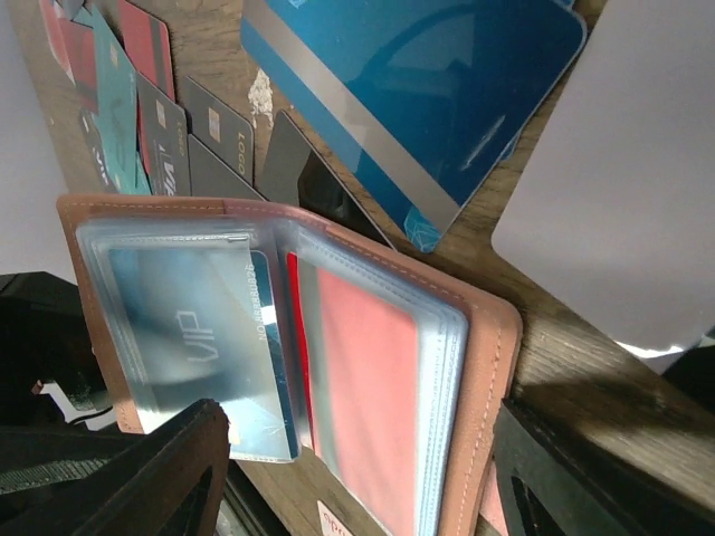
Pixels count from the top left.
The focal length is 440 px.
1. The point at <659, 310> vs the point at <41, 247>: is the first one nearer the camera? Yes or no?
yes
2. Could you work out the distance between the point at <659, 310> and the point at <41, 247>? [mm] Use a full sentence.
Measured in 3D, the distance from the point at <659, 310> to the point at <41, 247> is 709 mm.
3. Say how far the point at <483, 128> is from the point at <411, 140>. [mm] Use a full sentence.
The vector from the point at <483, 128> to the point at <411, 140> has a length of 17 mm.
